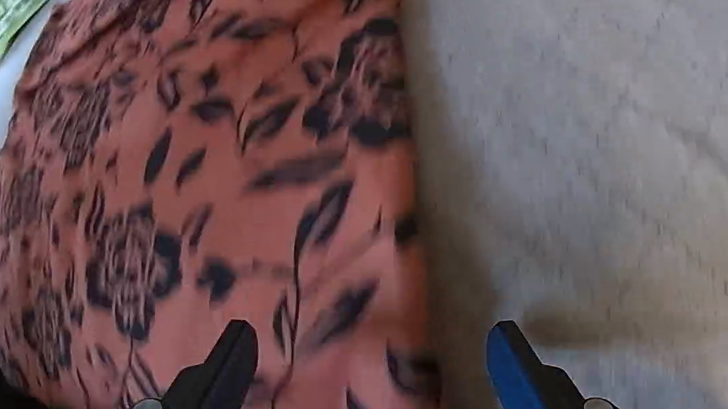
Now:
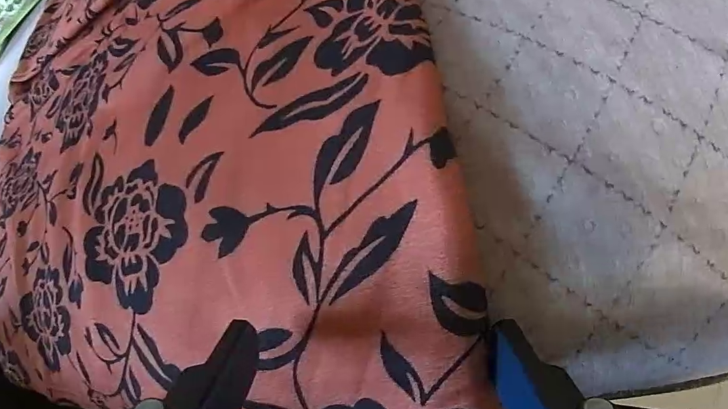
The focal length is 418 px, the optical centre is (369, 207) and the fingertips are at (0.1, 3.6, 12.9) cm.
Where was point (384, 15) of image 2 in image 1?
[369, 85]
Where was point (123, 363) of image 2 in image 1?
[121, 385]
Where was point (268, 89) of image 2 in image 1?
[258, 148]
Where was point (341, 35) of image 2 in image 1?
[328, 100]
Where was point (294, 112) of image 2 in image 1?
[280, 175]
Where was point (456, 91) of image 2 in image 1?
[430, 169]
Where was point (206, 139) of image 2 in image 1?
[200, 190]
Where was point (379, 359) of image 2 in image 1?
out of view
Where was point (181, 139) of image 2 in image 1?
[177, 185]
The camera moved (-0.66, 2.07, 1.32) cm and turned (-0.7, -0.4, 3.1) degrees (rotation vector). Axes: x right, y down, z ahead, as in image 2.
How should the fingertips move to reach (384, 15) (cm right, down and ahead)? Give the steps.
In image 1: (369, 85)
Lens distortion: too large to triangulate
Depth by eye ≈ 13.5 cm
Right of the camera ≈ 0.5 cm
Down from the camera ≈ -6.7 cm
Offset = (right, down, depth) - fingertips = (0.5, -6.7, 13.5) - (0.1, 3.6, 12.9) = (0.4, -10.3, 0.6) cm
Would closing now pinch that exact spot? no
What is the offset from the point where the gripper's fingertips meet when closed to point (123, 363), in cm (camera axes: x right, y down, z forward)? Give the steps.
In image 1: (121, 385)
Lens distortion: too large to triangulate
Depth by eye ≈ 14.5 cm
Right of the camera ≈ -10.4 cm
Down from the camera ≈ 6.6 cm
Offset = (right, down, depth) - fingertips = (-10.4, 6.6, 14.5) - (0.1, 3.6, 12.9) = (-10.5, 3.0, 1.6) cm
Would closing now pinch that exact spot? no
